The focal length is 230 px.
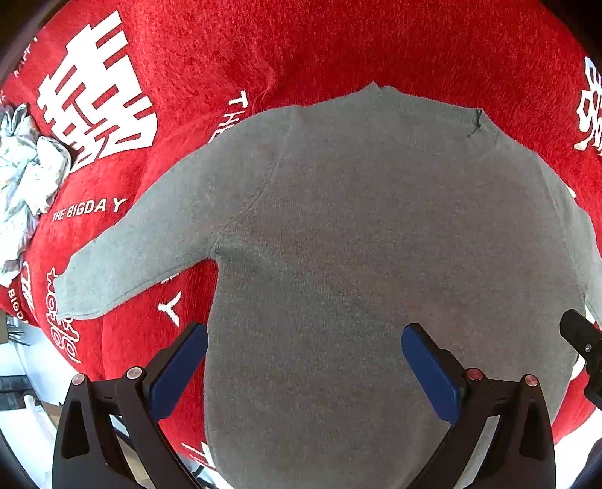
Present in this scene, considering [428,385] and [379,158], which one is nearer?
[428,385]

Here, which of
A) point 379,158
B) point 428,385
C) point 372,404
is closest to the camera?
point 428,385

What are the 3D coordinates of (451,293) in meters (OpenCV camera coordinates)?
(0.107, 0.027, 0.141)

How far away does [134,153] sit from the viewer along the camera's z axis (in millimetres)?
272

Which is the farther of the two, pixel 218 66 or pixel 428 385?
pixel 218 66

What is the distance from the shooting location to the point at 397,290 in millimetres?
148

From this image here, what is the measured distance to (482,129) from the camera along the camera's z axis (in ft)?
0.554

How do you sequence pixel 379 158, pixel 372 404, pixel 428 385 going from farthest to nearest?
pixel 379 158
pixel 372 404
pixel 428 385

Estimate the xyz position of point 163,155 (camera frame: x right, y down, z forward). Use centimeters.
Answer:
(-19.3, -14.0, 25.5)

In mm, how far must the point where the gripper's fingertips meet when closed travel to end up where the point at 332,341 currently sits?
33

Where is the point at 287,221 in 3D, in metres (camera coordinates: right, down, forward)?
(-0.012, -0.026, 0.169)

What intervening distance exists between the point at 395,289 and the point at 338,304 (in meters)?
0.040

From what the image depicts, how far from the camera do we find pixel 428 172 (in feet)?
0.550

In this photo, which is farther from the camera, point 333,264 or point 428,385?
point 333,264

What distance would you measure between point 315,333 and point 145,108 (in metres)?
0.392

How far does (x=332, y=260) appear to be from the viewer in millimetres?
158

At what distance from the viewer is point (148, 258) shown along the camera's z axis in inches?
8.28

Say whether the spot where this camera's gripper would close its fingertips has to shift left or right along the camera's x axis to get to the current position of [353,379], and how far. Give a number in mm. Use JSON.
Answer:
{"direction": "right", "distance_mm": 34}

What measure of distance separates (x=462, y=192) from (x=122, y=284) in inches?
14.59

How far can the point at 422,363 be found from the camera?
0.264ft

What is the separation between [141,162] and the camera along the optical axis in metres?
0.269

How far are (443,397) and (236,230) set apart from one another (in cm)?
17.4

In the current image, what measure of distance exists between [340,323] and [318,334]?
0.016m

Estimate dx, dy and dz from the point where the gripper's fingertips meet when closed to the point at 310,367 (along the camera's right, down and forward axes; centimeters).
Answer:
(0.5, 4.0, 1.3)

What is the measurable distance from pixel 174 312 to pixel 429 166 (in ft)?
0.866

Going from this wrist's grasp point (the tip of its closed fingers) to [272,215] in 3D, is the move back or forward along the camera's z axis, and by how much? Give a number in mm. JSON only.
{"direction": "forward", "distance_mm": 44}

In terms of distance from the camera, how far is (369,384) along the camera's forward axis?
0.441 feet
